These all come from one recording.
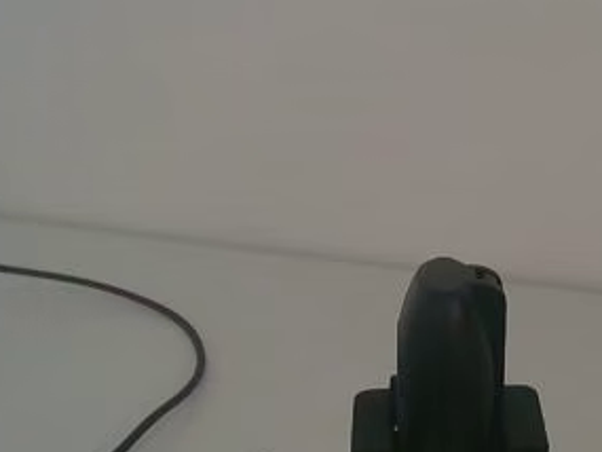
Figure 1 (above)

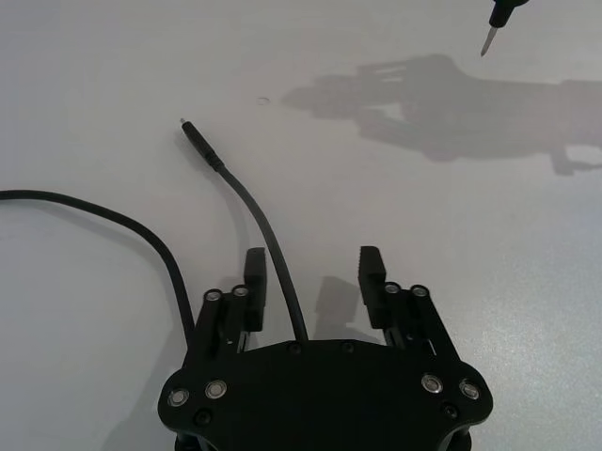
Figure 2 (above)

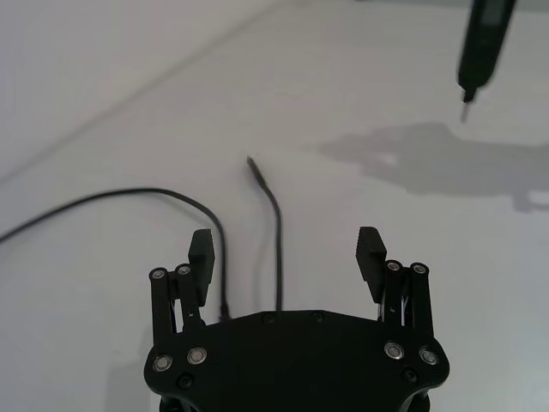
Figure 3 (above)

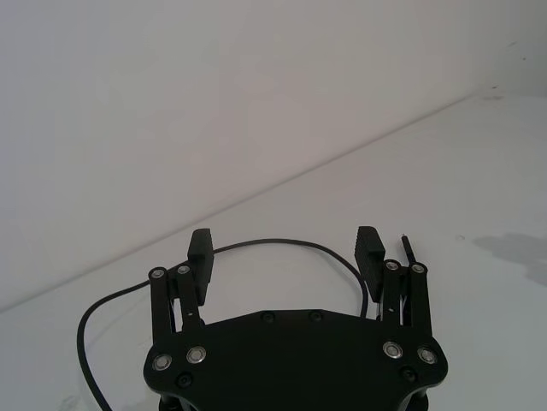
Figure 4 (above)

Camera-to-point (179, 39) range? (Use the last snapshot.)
37.2 cm
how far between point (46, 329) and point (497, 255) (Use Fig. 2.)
22.1 cm
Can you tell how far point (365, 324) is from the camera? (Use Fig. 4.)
10.8 cm
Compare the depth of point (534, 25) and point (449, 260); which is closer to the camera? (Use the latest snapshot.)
Point (449, 260)
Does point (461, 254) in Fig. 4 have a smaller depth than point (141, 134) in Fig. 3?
Yes
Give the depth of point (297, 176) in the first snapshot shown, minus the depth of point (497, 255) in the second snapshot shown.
37.3 cm
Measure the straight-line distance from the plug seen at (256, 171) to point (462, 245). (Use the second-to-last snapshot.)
18.6 cm
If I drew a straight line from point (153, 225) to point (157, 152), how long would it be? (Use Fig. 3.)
10.3 cm
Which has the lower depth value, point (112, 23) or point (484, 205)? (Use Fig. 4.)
Point (112, 23)
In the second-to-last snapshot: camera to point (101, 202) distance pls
31.7 cm
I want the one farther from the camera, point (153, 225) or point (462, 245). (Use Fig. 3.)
Point (153, 225)
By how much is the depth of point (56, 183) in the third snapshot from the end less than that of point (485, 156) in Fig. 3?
9.4 cm
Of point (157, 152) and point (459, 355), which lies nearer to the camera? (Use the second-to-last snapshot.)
Point (459, 355)
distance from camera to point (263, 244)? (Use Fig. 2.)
19.4 cm
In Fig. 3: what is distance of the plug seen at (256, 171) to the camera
32.7 cm
